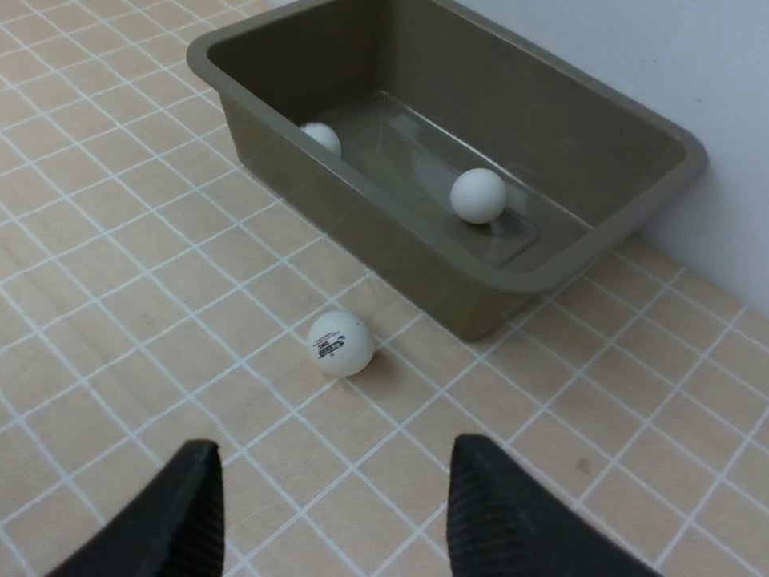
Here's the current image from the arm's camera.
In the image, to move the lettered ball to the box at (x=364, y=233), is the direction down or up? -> Up.
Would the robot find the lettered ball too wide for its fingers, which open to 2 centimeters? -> Yep.
